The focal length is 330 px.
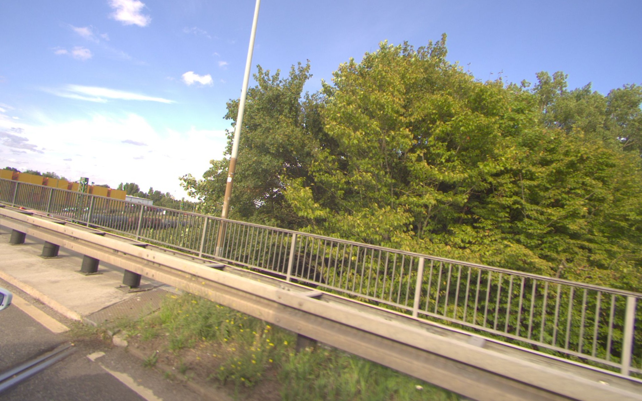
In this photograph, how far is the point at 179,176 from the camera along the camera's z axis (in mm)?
14219

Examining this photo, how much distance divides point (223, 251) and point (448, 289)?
20.8 feet

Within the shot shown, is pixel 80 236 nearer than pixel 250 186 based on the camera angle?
Yes

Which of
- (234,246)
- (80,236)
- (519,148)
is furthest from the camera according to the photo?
(519,148)

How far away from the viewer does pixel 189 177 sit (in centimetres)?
1441

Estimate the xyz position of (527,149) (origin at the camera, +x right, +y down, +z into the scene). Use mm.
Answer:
(5785, -1638, 9305)

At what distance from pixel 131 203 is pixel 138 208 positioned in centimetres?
38

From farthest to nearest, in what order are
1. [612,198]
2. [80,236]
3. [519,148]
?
[612,198]
[519,148]
[80,236]

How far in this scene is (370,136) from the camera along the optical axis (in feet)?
27.0

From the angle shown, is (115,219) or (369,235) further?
(115,219)

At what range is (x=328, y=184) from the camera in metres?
9.89

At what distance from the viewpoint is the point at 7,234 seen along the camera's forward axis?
7230 mm

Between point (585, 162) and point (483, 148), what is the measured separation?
2.46 m

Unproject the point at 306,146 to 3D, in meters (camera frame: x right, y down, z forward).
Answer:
(-0.50, -1.90, 10.35)

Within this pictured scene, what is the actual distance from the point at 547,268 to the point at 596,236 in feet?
13.0

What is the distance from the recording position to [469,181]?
9.27 m

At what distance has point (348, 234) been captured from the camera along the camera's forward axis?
31.1 feet

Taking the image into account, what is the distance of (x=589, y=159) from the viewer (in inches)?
325

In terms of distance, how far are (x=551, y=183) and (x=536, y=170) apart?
1.72 feet

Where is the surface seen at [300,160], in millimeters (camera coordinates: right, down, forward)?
(-649, -1369, 9684)

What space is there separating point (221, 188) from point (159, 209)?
230cm

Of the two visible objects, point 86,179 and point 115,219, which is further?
point 86,179

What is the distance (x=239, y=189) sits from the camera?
10.2 m
